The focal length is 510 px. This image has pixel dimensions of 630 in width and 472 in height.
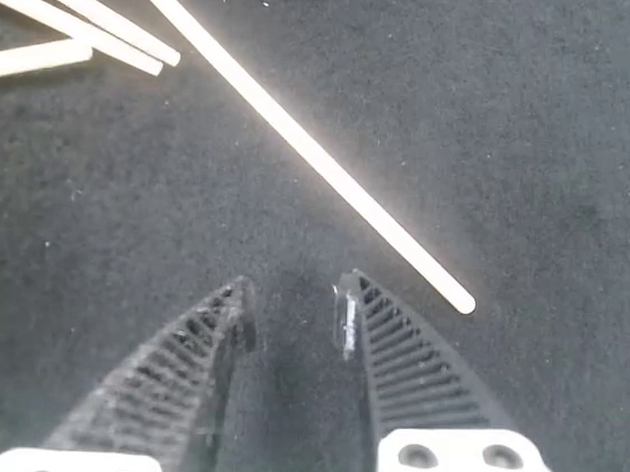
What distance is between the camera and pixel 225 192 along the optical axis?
5.99 inches

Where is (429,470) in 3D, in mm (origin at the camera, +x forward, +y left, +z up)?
(77, -17, -35)

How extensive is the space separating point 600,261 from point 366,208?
0.081m

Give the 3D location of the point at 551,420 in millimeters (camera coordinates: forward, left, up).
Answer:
(159, -72, -56)

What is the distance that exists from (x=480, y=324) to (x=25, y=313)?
131 mm

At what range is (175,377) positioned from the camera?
0.100m

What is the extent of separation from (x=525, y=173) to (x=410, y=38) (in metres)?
0.060

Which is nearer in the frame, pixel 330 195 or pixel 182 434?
pixel 182 434

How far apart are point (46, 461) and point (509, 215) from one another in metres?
0.146

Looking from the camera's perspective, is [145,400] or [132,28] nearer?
[145,400]

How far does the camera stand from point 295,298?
15.0 cm

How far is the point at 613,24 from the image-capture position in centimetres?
19.5

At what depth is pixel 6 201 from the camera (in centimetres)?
13.9

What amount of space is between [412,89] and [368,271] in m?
0.064

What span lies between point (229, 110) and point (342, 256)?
5.7 centimetres

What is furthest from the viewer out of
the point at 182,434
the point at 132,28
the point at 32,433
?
the point at 132,28

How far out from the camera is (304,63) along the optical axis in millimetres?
166

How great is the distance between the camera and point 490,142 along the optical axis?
0.174 m

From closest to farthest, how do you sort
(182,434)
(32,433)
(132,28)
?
(182,434), (32,433), (132,28)

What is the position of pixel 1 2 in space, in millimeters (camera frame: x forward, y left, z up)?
(148, 93, 69)

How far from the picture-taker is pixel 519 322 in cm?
16.3

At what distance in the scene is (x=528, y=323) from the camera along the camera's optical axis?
16.4cm

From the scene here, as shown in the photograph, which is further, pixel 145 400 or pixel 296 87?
pixel 296 87
